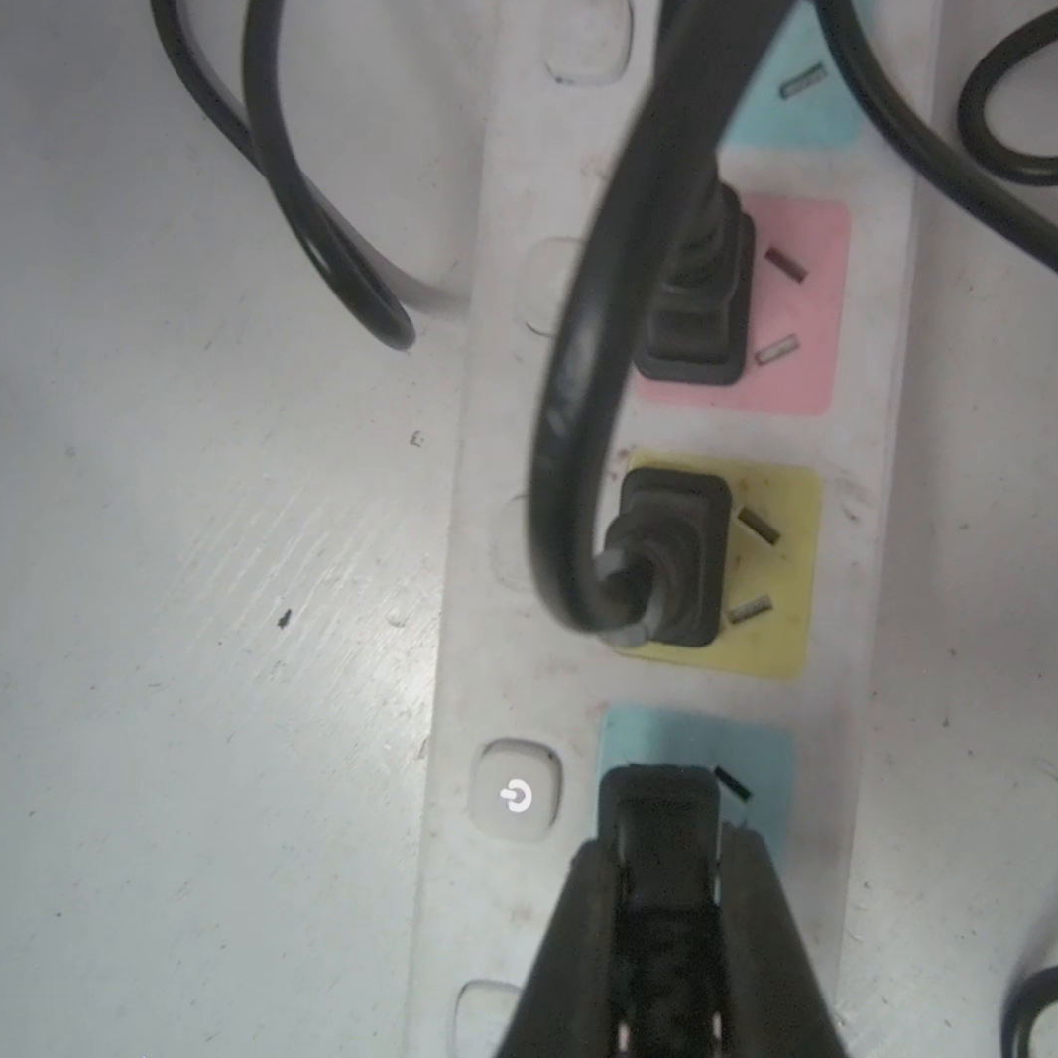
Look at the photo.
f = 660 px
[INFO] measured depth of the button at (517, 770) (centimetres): 13
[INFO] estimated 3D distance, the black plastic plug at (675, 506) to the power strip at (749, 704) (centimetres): 4
